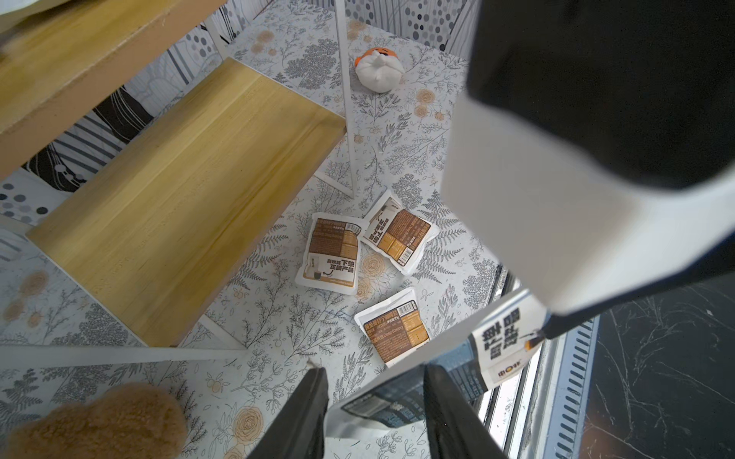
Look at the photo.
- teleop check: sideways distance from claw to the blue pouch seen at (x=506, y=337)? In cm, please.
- 5.4 cm to the right
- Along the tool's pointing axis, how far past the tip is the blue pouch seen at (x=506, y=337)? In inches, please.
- about 0.5 in
